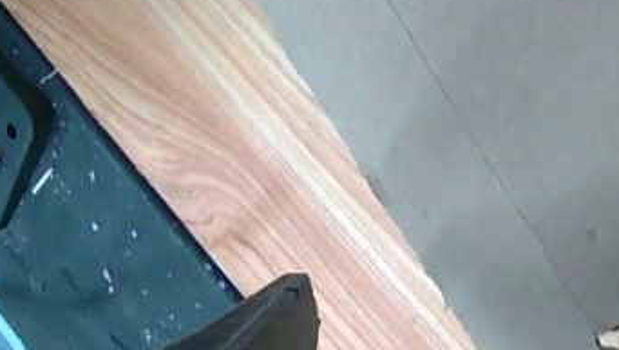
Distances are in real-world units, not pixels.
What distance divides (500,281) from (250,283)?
0.115m

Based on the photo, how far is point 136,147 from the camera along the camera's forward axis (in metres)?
0.294

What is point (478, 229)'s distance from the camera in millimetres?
176

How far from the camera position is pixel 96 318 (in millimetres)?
328

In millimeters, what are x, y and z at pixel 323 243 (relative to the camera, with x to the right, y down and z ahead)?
(5, 22, 246)

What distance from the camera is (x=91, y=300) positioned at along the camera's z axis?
1.073 feet

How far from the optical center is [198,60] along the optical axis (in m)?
0.263

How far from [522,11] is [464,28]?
0.046ft

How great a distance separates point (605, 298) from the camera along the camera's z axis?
0.515 feet

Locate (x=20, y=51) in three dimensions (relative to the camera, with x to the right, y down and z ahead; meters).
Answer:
(-0.105, -0.046, 0.322)

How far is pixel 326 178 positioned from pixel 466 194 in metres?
0.070

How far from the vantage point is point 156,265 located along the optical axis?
29.9 centimetres

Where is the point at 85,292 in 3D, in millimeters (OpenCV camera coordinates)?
(-85, 47, 329)

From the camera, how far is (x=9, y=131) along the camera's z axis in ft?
1.071

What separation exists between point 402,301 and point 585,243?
0.082 meters

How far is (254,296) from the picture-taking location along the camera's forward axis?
0.135m
